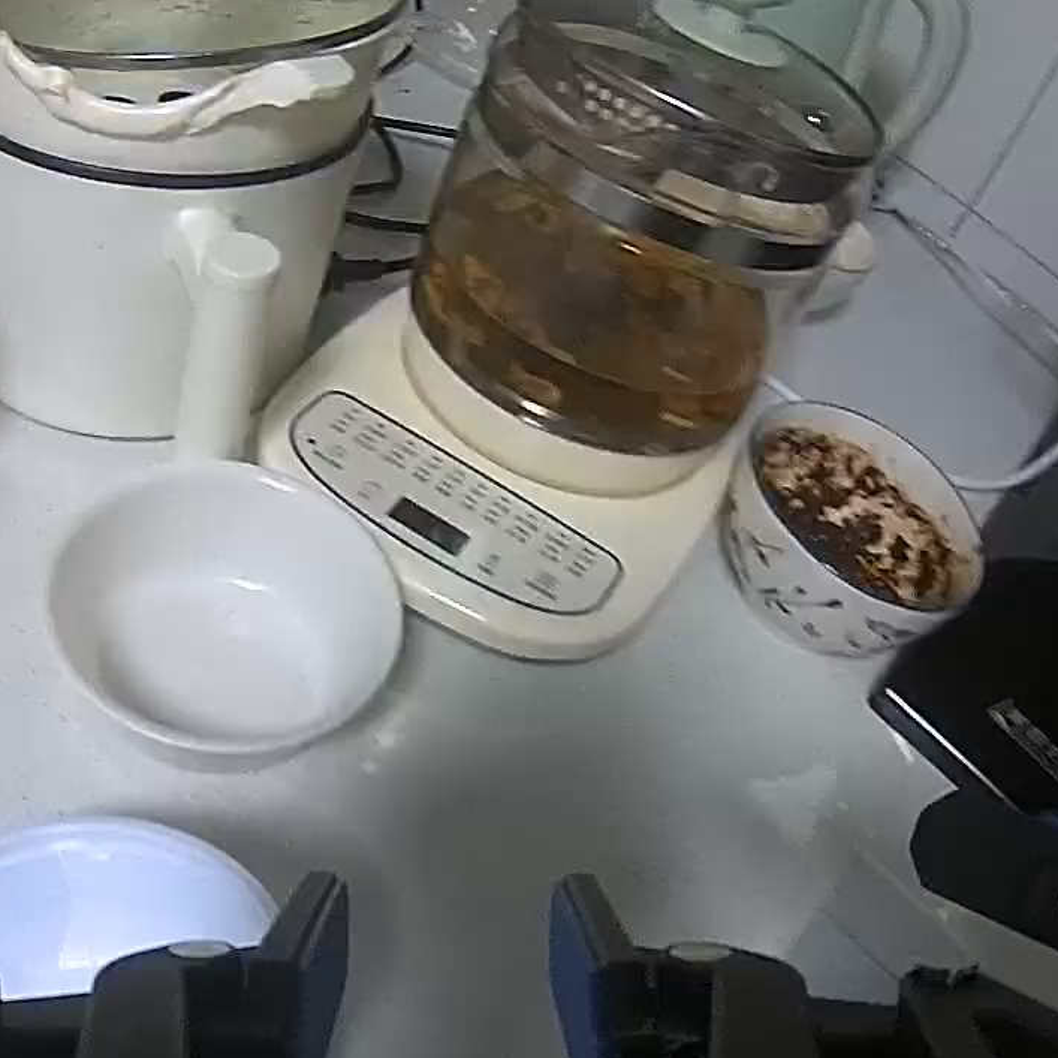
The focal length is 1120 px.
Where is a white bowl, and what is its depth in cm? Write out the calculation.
Position in the image: (225, 602)
Opposite edges: (227, 463), (227, 757)
Span in pixels = 757 - 463 = 294 px
Real span ≈ 10.5 cm
Depth = focal length * real span / span in pixels = 1120 * 10.5 / 294 = 40.0 cm
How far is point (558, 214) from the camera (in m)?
0.372
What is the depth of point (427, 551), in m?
0.412
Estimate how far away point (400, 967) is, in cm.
34.9
